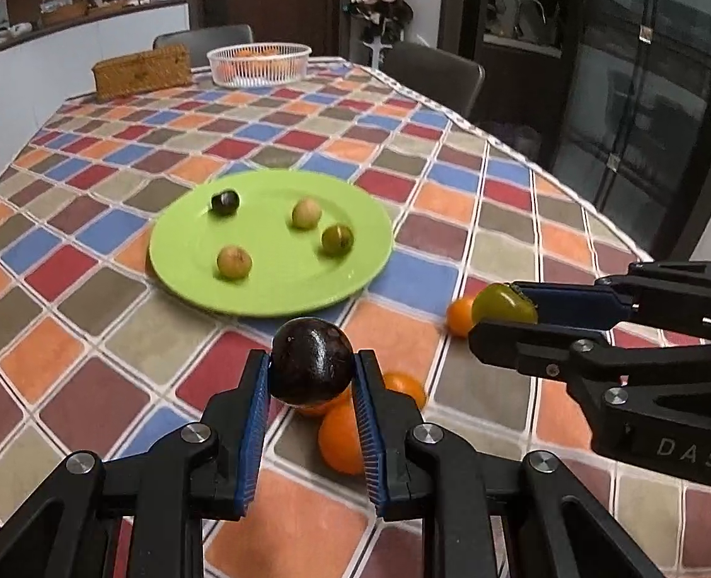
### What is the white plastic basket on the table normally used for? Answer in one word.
Holding

### Tell me the distance between the camera and the surface at (x=319, y=530).
0.177 m

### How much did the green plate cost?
The photo can't show what the plate cost.

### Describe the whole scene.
A long table with a colourful checked covering holds a green plate with four small round items on it, and a wicker basket and a white plastic basket stand at the far end. In the foreground, one black gripper holds a dark round object, and another on the right holds a green one. Some orange round items lie on the table behind the grippers, and there are dark chairs around the far end.

### How much larger is the depth of the surface at (x=64, y=116) than that of the surface at (x=93, y=460)?
0.601 m

### The surface at (x=625, y=201) or the surface at (x=414, y=223), which one's closer?
the surface at (x=414, y=223)

### I want to know how far the worktop at (x=76, y=339) is from the camera.
0.243 m

